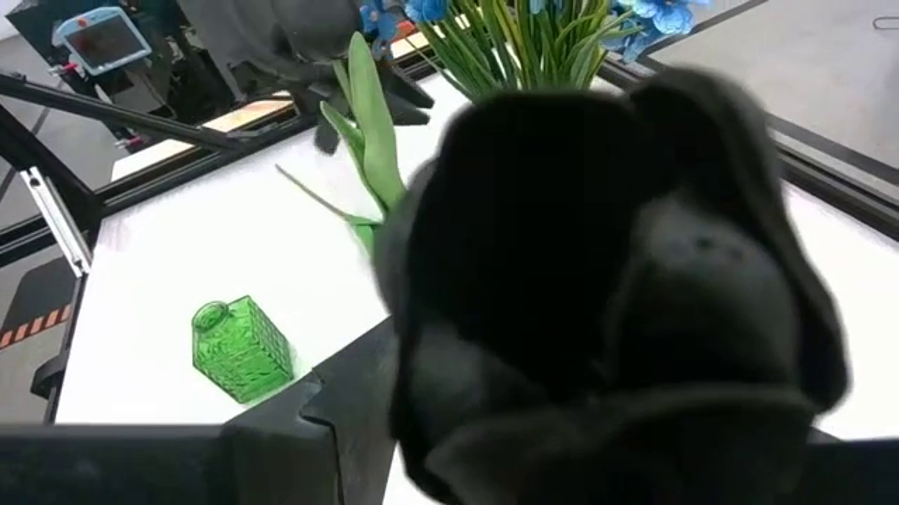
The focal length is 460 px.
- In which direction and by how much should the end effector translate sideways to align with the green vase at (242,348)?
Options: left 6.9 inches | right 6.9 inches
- left 6.9 inches
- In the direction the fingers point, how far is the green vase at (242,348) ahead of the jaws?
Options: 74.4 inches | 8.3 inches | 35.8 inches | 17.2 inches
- 8.3 inches
